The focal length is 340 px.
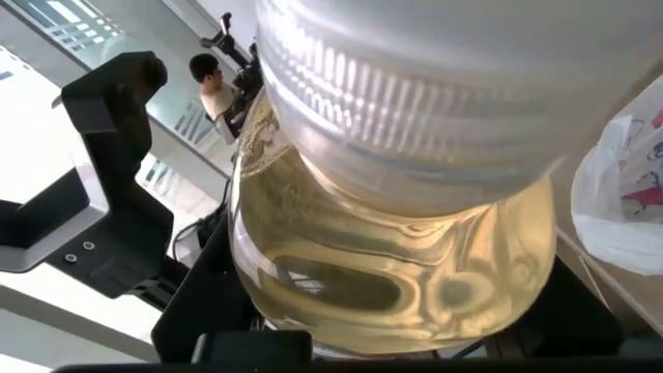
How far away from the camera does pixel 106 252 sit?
287 mm

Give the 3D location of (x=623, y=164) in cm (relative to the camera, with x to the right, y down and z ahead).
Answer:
(41.1, -2.6, 47.5)

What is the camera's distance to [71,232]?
26.8 centimetres

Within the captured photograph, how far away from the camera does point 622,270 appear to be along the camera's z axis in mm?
467

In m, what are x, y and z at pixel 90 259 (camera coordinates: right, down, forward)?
(-0.209, 0.066, 0.284)

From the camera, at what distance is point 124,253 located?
0.968ft

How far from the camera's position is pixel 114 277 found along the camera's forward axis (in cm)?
30.2

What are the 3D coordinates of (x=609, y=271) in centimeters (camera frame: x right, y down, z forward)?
(39.3, 12.8, 47.6)

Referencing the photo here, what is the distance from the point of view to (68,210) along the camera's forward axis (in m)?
0.27

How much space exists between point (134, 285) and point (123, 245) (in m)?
0.05

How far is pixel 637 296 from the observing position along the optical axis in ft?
1.47

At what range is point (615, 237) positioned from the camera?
1.416 ft

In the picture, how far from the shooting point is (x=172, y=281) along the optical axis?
0.33 meters
